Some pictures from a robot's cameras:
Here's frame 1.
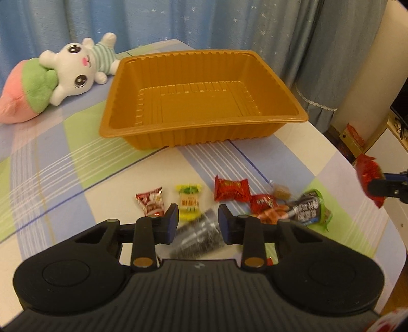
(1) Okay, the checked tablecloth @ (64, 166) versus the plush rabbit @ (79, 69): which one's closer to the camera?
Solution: checked tablecloth
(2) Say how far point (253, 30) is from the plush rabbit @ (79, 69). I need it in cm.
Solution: 92.4
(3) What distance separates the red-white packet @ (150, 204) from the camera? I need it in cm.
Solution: 21.1
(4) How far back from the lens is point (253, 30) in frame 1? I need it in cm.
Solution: 82.9
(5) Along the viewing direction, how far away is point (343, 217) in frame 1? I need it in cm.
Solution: 21.5
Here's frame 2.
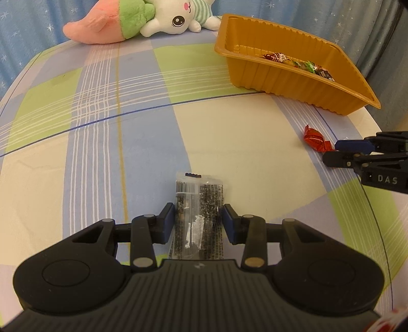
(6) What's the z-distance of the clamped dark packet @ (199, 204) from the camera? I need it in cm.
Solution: 14.9
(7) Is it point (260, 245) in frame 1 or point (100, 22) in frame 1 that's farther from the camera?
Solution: point (100, 22) in frame 1
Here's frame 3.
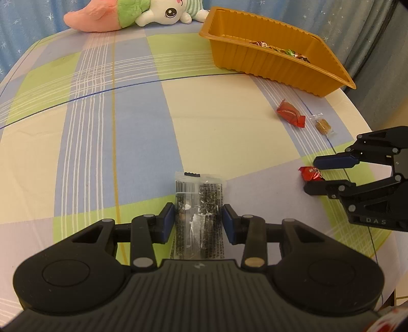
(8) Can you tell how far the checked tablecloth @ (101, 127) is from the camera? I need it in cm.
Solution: 21.2
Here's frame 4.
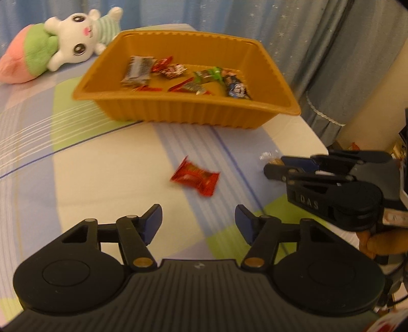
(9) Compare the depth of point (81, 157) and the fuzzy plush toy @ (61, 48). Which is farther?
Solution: fuzzy plush toy @ (61, 48)
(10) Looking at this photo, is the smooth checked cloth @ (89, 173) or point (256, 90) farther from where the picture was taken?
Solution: point (256, 90)
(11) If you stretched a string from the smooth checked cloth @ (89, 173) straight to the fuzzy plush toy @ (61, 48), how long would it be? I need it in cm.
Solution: 30.6
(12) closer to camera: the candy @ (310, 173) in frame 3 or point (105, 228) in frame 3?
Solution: point (105, 228) in frame 3
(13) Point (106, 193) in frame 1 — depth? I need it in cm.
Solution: 22.8
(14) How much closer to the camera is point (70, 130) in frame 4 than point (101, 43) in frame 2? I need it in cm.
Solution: 10.6
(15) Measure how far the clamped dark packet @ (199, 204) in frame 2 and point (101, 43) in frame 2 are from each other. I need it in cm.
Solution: 42.3
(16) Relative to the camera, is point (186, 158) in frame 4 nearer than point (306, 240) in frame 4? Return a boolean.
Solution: false
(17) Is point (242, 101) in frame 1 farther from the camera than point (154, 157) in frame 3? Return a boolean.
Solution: true
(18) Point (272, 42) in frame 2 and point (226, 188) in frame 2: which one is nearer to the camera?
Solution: point (226, 188) in frame 2
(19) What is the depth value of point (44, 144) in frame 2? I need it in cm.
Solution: 20.3
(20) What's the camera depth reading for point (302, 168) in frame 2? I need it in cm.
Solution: 20.2
